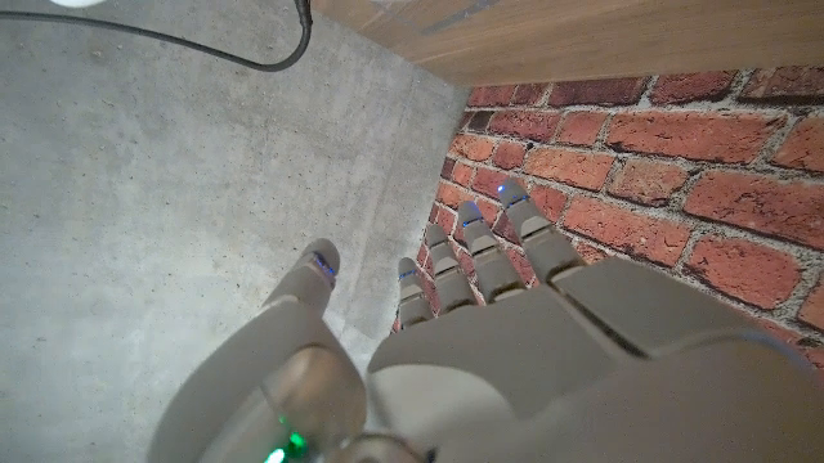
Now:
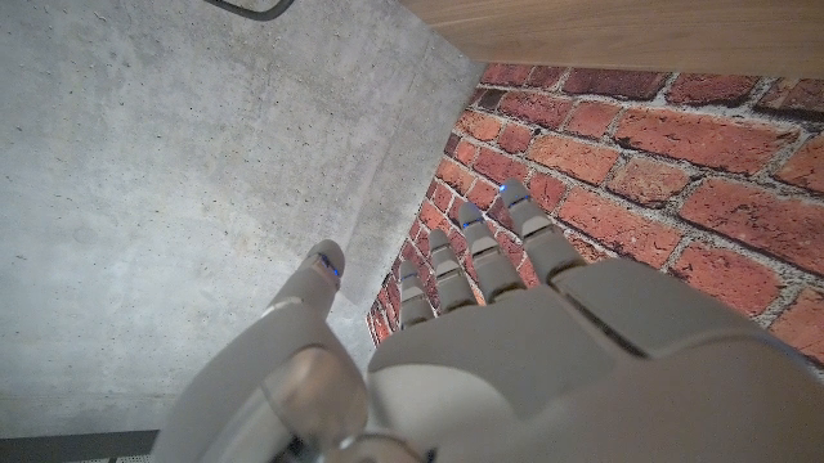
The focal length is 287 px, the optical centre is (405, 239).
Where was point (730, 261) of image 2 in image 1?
[745, 250]
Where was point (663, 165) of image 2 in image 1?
[659, 163]
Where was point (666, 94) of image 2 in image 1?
[649, 96]
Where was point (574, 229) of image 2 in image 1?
[582, 236]
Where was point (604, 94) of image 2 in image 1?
[589, 103]
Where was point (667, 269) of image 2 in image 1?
[682, 265]
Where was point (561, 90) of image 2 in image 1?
[547, 104]
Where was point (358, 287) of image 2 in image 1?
[373, 320]
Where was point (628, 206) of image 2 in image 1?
[632, 207]
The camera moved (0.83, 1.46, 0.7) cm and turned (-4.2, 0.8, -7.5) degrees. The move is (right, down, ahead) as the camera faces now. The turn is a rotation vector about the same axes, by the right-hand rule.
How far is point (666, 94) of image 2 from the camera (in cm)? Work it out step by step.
Same point in image 1: (649, 96)
Lens distortion: small, but non-square pixels can throw off triangulation
Depth: about 42.7 cm
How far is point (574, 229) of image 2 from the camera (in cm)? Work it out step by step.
Same point in image 1: (582, 236)
Lens distortion: small
Without the rotation = (582, 236) rotated by (4.2, -0.8, 7.5) degrees = (577, 238)
Parallax in y = 238 - 229 = 9 px, too small to triangulate
Depth: about 49.5 cm
